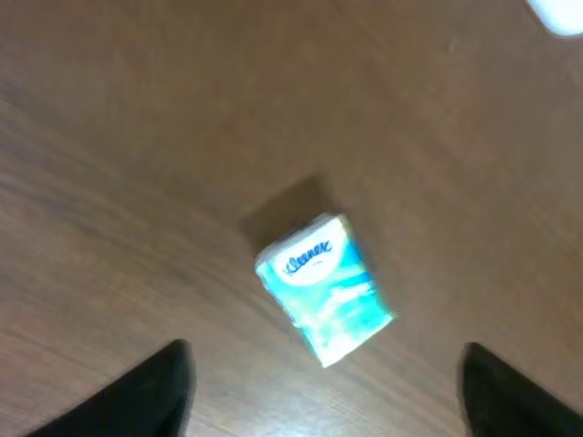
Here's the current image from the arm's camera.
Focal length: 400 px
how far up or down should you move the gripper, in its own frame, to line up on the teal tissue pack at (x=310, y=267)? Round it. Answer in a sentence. The gripper's vertical error to the teal tissue pack at (x=310, y=267), expressed in its own frame, is 0.04 metres down.
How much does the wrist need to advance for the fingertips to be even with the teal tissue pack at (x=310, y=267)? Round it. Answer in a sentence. Along the tool axis, the teal tissue pack at (x=310, y=267) sits beyond the tool tip by 0.10 metres.
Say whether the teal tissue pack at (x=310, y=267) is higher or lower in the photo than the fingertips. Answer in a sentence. In the photo, the teal tissue pack at (x=310, y=267) appears higher than the fingertips.
